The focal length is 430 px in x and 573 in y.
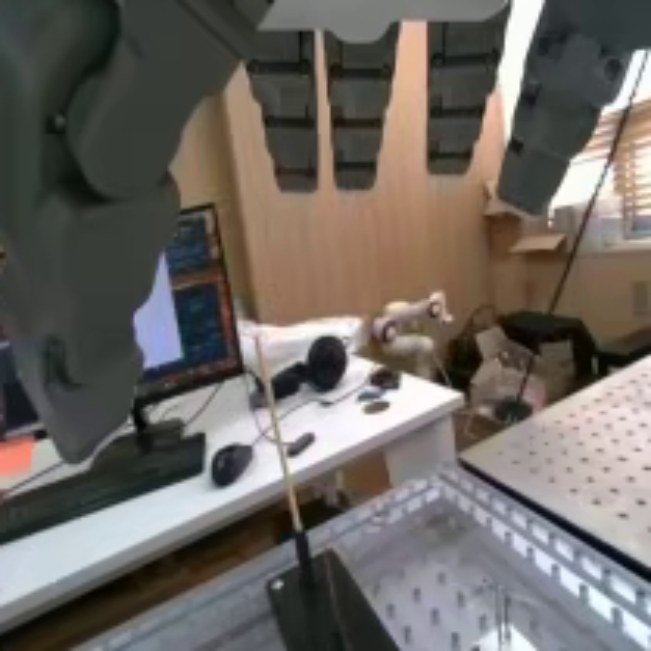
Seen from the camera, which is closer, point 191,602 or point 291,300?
point 191,602

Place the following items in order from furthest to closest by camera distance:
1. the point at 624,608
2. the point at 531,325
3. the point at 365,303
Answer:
1. the point at 365,303
2. the point at 531,325
3. the point at 624,608

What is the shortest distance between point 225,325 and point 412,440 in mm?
483

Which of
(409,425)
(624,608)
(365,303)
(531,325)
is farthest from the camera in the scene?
(365,303)

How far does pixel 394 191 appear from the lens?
290.3 centimetres

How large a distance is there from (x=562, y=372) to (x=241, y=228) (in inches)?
73.51

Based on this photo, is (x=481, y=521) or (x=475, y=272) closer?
(x=481, y=521)

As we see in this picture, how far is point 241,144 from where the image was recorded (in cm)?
244.8

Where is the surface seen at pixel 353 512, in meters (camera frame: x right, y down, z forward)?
(0.031, 0.155, 0.467)

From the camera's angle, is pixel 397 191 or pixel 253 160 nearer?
pixel 253 160

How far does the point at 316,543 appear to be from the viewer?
0.431 metres

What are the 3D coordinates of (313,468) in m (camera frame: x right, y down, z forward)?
(-0.022, 0.190, 0.749)

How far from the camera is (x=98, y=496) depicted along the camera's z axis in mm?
786

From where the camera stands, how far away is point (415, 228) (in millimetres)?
2995

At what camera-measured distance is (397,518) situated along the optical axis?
43.8 centimetres

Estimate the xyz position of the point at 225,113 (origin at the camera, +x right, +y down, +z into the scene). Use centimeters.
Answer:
(-57.1, -91.6, 246.4)

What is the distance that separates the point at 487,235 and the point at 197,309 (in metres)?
2.791

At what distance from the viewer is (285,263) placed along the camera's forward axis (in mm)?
2587

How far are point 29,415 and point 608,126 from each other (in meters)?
3.027

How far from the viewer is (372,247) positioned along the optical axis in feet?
9.323

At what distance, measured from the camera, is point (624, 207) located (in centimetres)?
251.7

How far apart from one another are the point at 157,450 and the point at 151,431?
0.128 m

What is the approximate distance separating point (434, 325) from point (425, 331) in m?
0.081
